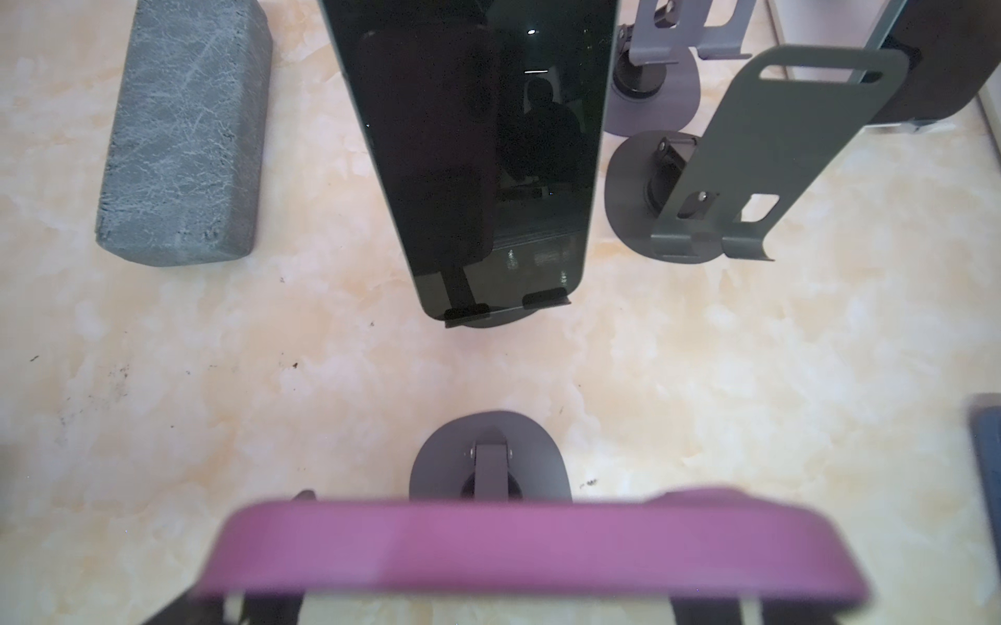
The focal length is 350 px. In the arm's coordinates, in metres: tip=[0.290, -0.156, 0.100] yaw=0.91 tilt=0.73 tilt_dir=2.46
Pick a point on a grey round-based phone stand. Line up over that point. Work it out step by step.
Grey round-based phone stand: pixel (490, 460)
Going straight down, the gripper lands at: (487, 467)
Error right in the picture ≈ 0.002 m
Error up in the picture ≈ 0.003 m
Picture right, in the arm's axes = (cos(yaw), sin(yaw)) = (cos(0.91), sin(0.91)) = (0.614, 0.790)
Picture up, in the arm's axes = (-sin(yaw), cos(yaw)) = (-0.790, 0.614)
Move = error right × picture right + error up × picture up = 0.002 × (0.614, 0.790) + 0.003 × (-0.790, 0.614) = (-0.001, 0.003) m
New position = tip + move = (0.290, -0.156) + (-0.001, 0.003) = (0.289, -0.153) m
Length of the move = √((-0.001)² + 0.003²) = 0.003 m
Lined up to begin with (within 0.02 m)? 0.003 < 0.02, so yes
